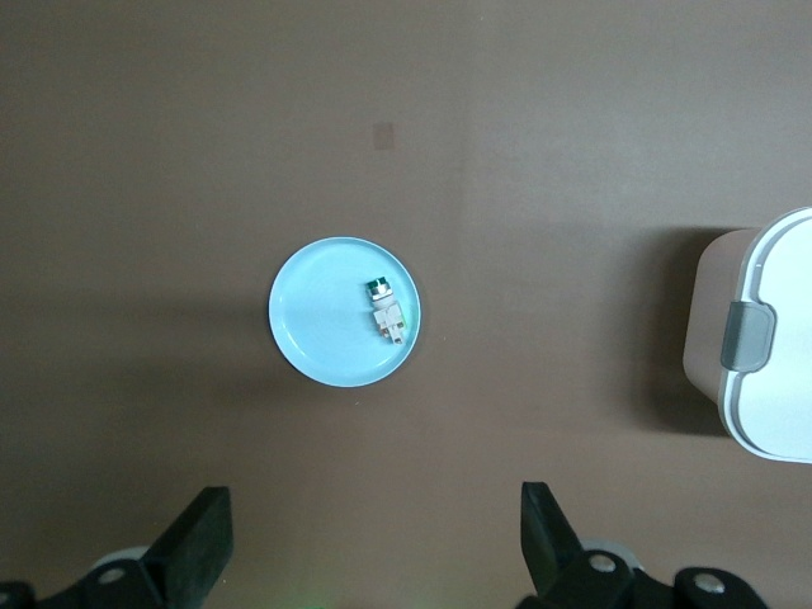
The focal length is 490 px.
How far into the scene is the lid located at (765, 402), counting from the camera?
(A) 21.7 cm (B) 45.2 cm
(B) 45.2 cm

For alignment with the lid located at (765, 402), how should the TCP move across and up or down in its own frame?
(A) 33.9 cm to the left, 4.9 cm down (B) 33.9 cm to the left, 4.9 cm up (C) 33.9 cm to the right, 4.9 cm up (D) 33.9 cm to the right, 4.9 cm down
(D) 33.9 cm to the right, 4.9 cm down

